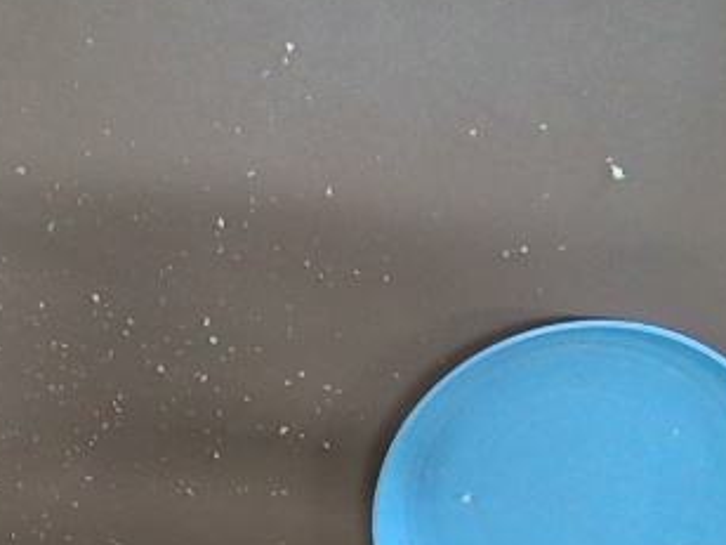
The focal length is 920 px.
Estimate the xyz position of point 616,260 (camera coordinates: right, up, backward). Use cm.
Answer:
(11.5, 0.4, -43.3)

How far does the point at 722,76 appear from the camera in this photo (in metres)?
0.420

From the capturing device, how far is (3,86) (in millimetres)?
408

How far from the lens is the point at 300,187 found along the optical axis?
0.422 m

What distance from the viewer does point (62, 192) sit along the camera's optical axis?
41.7 cm

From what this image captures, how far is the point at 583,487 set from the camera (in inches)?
17.61

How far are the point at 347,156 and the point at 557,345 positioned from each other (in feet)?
0.422

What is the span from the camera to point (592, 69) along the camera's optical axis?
418 mm

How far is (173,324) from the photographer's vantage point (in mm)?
431

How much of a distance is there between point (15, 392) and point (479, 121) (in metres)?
0.254

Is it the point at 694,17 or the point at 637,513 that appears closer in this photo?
the point at 694,17

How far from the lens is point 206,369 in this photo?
43.5 centimetres

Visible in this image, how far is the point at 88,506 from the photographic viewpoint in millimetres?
446

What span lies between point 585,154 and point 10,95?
0.845 feet

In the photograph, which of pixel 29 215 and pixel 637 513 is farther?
pixel 637 513

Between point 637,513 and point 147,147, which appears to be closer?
point 147,147

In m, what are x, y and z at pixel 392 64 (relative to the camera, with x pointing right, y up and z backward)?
(0.012, 0.089, -0.414)

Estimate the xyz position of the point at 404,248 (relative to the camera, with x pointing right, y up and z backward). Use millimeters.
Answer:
(18, 10, -429)

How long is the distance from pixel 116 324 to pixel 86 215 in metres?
0.053

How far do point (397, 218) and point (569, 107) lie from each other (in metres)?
0.088

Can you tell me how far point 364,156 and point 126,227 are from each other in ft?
0.373
